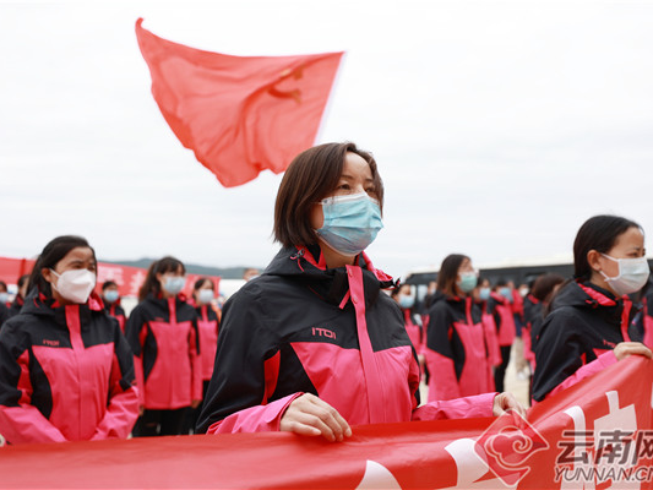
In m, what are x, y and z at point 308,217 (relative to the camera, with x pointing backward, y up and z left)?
(-2.15, 0.09, 0.06)

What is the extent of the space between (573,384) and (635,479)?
0.42 metres

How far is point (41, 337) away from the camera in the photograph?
11.9 feet

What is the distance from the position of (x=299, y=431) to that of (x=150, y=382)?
5.41 meters

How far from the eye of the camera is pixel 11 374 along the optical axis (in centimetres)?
350

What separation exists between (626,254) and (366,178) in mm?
1838

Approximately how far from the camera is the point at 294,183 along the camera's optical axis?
216 centimetres

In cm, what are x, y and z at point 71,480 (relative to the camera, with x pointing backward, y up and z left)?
(-146, -52, 56)

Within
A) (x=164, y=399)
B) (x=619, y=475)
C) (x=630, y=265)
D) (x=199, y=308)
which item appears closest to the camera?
(x=619, y=475)

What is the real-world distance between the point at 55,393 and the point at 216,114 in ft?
9.19

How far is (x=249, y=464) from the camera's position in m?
1.66

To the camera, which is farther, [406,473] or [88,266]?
[88,266]

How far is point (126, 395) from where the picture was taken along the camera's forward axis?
392 cm

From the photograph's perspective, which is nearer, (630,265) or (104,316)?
(630,265)

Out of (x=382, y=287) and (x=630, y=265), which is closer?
(x=382, y=287)

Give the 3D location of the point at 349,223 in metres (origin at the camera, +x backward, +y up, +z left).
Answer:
(-2.11, 0.07, -0.07)

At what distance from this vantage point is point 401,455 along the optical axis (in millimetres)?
1832

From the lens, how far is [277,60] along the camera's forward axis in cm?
622

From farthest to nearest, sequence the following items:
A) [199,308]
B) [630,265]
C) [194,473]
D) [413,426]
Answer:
[199,308], [630,265], [413,426], [194,473]

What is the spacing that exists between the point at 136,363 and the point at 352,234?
16.9 feet

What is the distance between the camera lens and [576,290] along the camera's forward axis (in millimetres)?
3270

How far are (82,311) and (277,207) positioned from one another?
2.12 meters

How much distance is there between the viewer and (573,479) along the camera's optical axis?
2222 mm
